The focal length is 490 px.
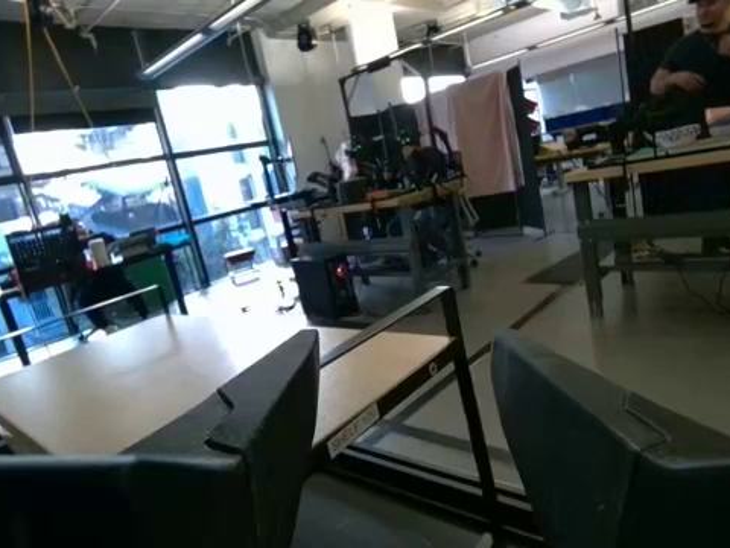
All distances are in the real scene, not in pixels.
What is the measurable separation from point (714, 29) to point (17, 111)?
449.0 centimetres

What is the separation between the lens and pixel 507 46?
4.638 metres

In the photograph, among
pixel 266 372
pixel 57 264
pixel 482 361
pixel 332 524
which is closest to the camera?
pixel 266 372

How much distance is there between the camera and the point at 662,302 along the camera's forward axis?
2643 mm

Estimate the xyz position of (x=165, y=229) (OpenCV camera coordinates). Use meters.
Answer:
(-1.713, -0.385, 4.249)

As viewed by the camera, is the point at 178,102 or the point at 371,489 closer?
the point at 371,489

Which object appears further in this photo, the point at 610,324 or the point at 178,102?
the point at 178,102

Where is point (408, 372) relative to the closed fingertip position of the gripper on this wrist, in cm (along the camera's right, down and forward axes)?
(1.5, 4.1, 19.3)

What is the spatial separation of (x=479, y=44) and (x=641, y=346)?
3553 millimetres

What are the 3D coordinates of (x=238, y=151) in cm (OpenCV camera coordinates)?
(-116.7, -112.7, 455.8)

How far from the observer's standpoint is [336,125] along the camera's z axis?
15.563 ft

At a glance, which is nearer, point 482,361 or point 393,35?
point 482,361

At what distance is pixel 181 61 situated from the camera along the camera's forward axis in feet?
14.222

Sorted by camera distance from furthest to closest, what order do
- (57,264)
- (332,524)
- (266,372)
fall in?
(57,264) → (332,524) → (266,372)

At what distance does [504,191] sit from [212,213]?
2522 mm

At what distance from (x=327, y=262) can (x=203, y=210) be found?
5.804 feet

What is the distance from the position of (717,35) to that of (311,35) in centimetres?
327.1

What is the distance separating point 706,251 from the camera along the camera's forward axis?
249.1cm

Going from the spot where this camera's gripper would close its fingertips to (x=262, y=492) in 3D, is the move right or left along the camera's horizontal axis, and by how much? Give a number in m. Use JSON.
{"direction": "left", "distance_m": 0.025}

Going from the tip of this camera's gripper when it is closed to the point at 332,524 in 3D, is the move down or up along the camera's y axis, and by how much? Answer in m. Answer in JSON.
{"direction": "down", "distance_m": 0.182}

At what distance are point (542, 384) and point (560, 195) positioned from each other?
4.434 meters

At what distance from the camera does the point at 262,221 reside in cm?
460.0

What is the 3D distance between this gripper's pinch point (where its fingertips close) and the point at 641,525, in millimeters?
56

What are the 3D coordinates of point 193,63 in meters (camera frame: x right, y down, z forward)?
(-1.517, -1.870, 4.383)

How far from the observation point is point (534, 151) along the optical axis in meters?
3.572

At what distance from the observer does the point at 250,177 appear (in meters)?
4.605

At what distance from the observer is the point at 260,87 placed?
15.061 ft
